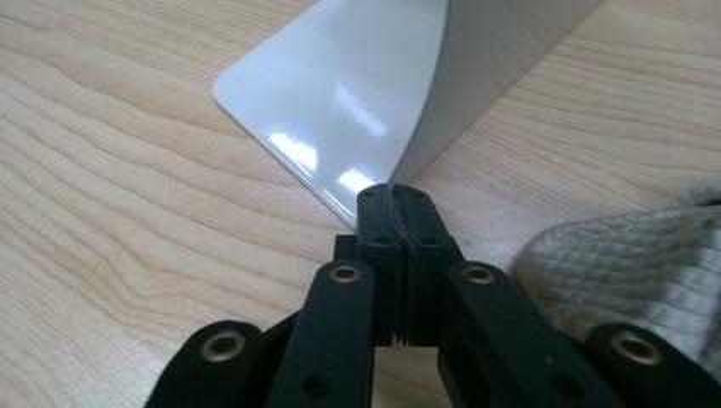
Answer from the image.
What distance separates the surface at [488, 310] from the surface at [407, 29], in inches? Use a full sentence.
The actual distance between the surface at [488, 310] and the surface at [407, 29] is close to 4.3 in.

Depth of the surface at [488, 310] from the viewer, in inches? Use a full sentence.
The camera is separated from the surface at [488, 310] by 2.4 in.

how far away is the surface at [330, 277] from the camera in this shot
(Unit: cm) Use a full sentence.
Along the camera's viewing axis, the surface at [330, 277] is 6.9 cm out.

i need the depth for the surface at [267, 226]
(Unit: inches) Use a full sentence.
The estimated depth of the surface at [267, 226] from the camera is 4.7 in.

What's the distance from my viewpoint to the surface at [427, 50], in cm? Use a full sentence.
The surface at [427, 50] lies at roughly 12.8 cm from the camera.

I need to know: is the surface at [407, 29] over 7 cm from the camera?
Yes.

